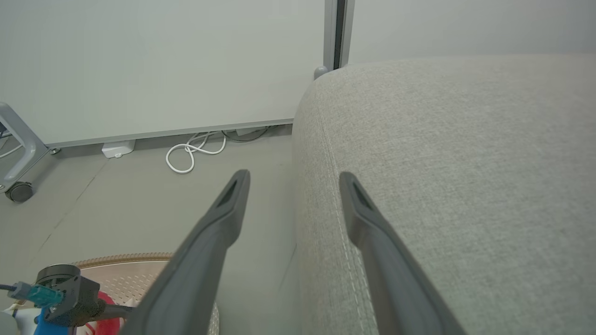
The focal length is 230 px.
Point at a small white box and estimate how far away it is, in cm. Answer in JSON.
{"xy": [118, 148], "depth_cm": 77.0}
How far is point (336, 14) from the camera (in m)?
0.559
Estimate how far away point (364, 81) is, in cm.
29.6
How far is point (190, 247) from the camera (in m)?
0.067
